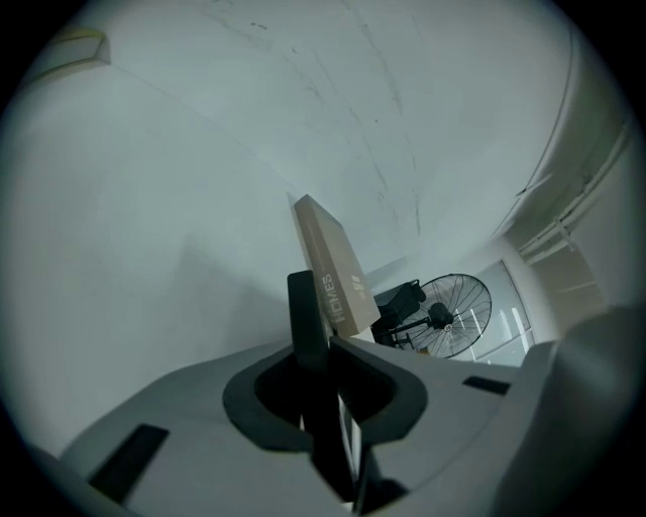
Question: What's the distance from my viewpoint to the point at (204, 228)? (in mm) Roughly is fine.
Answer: 128 mm

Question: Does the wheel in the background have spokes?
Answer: Yes, many thin ones.

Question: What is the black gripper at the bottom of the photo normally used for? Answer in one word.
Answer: Grasping

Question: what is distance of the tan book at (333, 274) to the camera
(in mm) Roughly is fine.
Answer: 240 mm

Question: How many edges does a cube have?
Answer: Twelve edges

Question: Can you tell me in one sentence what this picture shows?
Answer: A fisheye view from a gripper shows a tan box-like object with white lettering between or just beyond its black jaws, with a pale, scuffed surface around it and a spoked wheel in the background.

